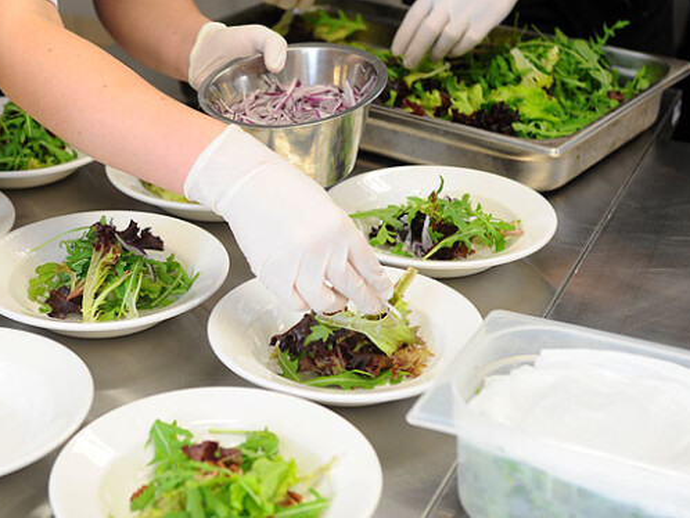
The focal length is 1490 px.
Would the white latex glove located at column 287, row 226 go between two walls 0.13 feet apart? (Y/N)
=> N
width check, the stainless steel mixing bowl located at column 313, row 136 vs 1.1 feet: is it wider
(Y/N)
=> N
